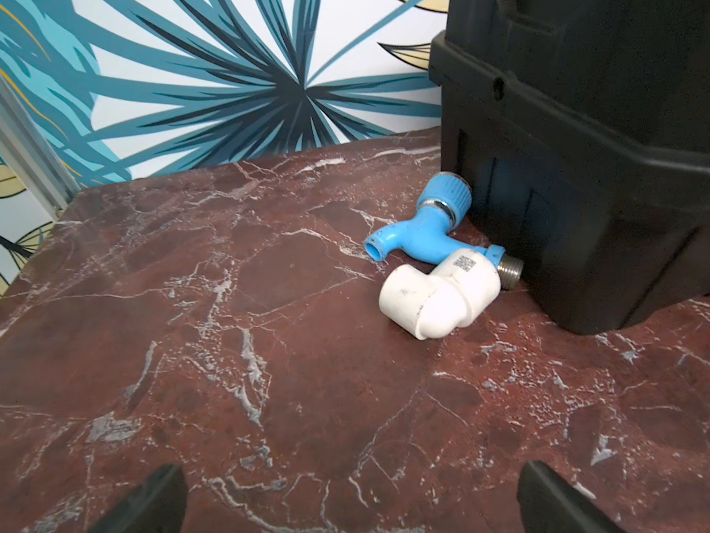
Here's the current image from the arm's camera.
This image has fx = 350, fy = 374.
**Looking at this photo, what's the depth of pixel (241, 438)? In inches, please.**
7.4 in

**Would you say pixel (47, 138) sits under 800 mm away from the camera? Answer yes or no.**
yes

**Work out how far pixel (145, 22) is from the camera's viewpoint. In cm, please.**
35.0 cm

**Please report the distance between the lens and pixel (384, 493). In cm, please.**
16.3 cm

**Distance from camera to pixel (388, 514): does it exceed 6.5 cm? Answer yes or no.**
yes

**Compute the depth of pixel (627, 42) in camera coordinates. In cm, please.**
13.0 cm

